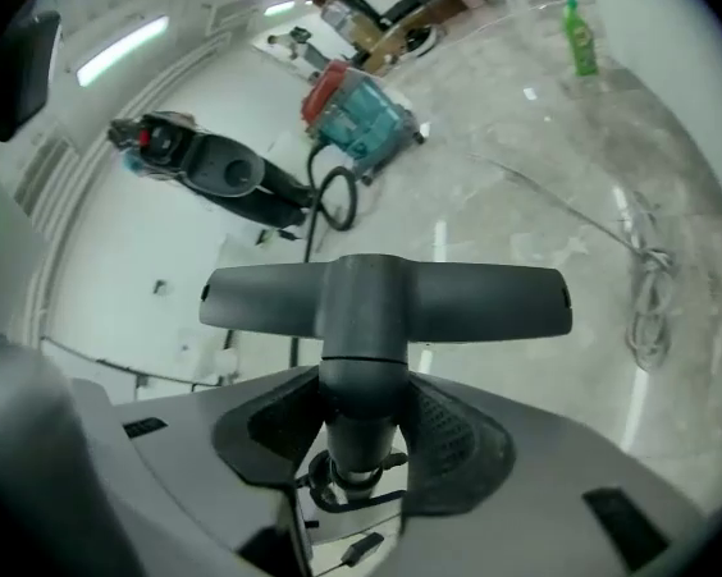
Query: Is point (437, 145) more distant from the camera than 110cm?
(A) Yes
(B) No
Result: B
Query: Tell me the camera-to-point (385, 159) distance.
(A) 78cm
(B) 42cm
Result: A
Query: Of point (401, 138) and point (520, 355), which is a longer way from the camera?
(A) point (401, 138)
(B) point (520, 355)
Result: A
